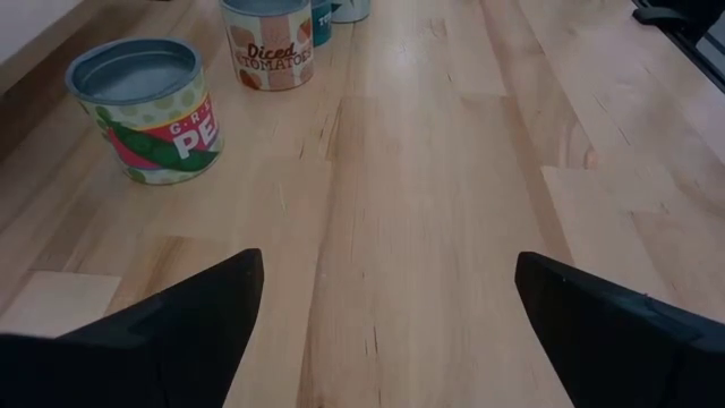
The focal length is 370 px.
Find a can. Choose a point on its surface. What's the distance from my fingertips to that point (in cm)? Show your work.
Where the fingertips would meet: at (399, 272), depth ≈ 11.0 cm
Can: at (134, 79), depth ≈ 20.2 cm
Ahead = object depth - fingertip depth = 20.2 - 11.0 = 9.2 cm
Right of the fingertips ≈ -13.9 cm
Down from the fingertips ≈ -9.0 cm
Straight-line distance = √(ahead² + right² + down²) = √(9.2² + (-13.9)² + (-9.0)²) = 18.9 cm
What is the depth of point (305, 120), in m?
0.264
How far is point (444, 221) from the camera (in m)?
0.215
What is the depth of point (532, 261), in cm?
10.2
